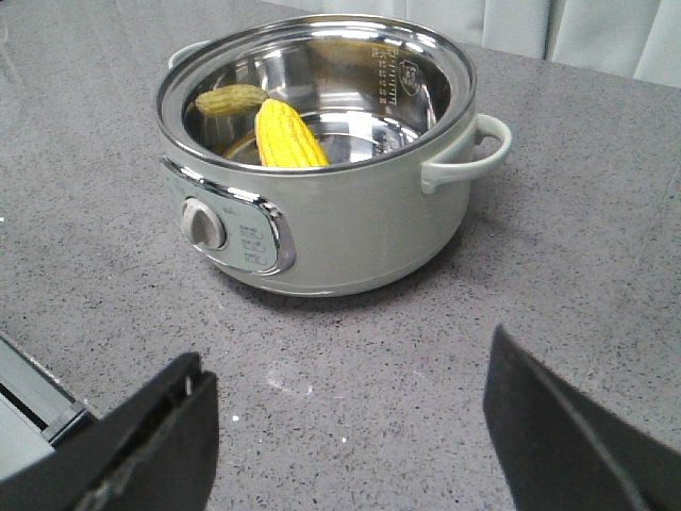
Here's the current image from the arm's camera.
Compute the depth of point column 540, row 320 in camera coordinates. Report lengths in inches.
15.2 inches
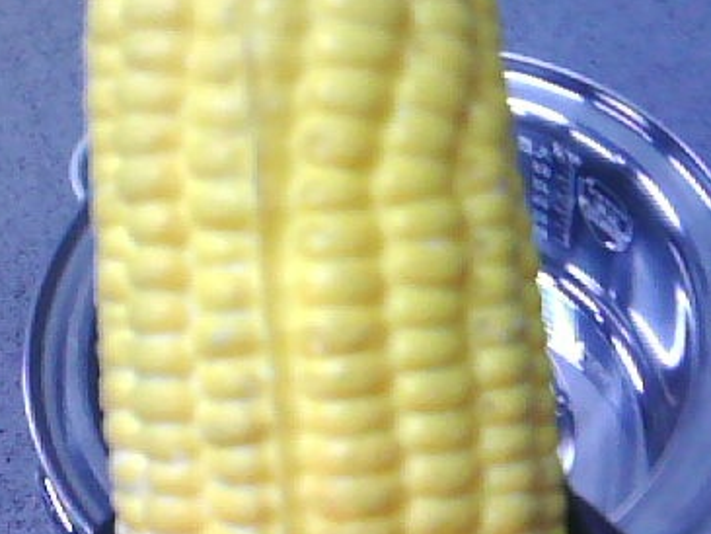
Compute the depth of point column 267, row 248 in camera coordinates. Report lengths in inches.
3.3 inches
